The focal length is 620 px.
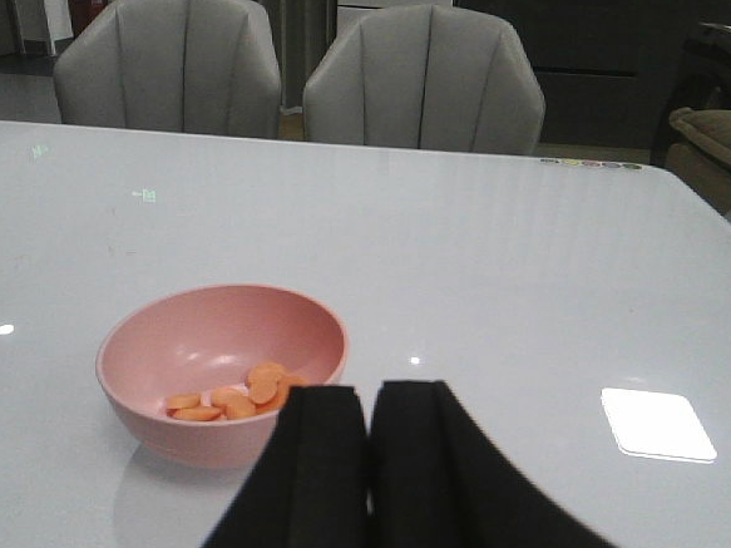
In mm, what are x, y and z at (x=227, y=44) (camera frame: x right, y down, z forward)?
(-299, -498, 1331)

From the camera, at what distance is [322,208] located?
2.238 ft

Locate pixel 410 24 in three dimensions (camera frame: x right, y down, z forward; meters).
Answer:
(0.095, -0.527, 1.302)

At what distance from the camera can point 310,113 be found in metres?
1.241

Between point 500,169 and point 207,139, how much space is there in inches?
16.53

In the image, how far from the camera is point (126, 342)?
359mm

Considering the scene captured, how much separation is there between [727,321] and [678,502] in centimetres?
23.1

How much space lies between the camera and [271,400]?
36.7 cm

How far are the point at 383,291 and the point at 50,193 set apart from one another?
16.03 inches

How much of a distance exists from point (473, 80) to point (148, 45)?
2.340ft

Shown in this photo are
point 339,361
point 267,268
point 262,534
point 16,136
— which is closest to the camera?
point 262,534

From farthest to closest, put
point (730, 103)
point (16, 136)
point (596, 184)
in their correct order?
point (730, 103)
point (16, 136)
point (596, 184)

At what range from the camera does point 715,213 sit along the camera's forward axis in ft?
2.399

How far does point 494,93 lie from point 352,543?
1.269 metres

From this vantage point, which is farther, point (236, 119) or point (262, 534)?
point (236, 119)

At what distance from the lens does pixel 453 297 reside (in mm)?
522

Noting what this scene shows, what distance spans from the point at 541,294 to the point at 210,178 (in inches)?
16.65

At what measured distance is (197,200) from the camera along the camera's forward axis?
0.685 m

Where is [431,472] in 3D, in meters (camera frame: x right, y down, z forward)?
(0.010, 0.030, 0.095)

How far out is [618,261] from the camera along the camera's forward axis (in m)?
0.605

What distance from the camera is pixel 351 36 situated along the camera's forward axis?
4.174ft

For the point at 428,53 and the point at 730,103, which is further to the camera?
the point at 730,103

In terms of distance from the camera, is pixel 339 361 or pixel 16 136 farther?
pixel 16 136
